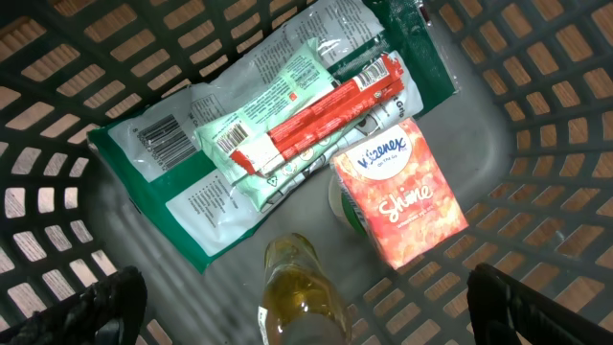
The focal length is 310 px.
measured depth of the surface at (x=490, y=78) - 10.7 inches
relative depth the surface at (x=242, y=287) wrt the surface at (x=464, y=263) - 1.9 inches
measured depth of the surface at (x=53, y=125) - 7.5 inches
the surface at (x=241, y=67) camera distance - 9.7 inches
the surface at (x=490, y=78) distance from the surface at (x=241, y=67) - 8.5 inches
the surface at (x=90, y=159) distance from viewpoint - 9.7 inches
